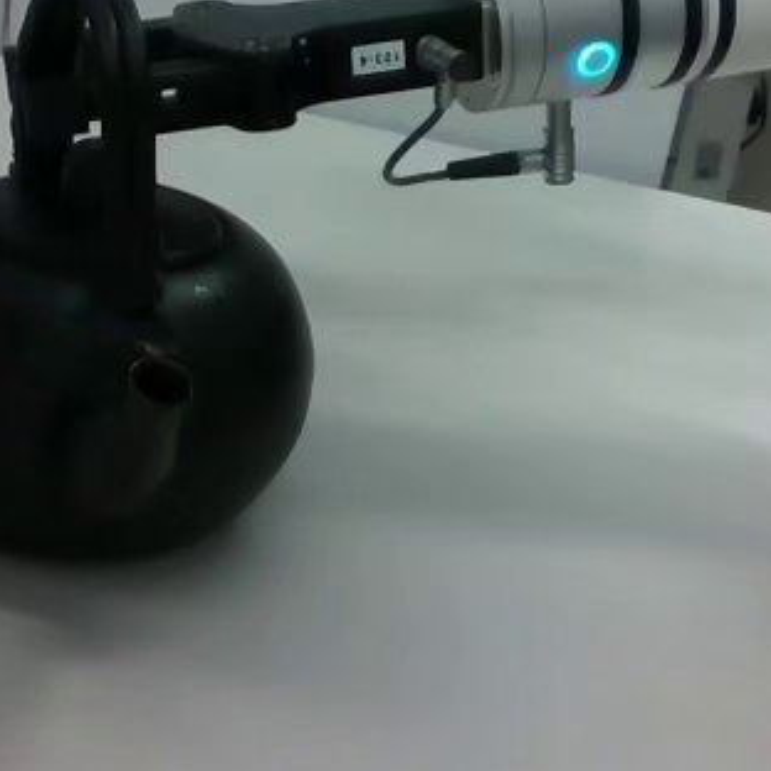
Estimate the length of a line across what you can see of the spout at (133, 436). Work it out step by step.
True span ≈ 2.1 cm
Opposite edges: (106, 415), (174, 469)
Span in the image = √((174 - 106)² + (469 - 415)²) = 87 px
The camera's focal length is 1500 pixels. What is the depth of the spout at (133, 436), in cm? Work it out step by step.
Distance = focal length × true span / span in the image = 1500 × 2.1 / 87 = 36.2 cm
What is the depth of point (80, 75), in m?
0.398
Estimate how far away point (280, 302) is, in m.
0.413
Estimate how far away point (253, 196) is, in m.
0.720
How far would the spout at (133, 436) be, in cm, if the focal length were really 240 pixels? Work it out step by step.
Distance = focal length × true span / span in the image = 240 × 2.1 / 87 = 5.8 cm
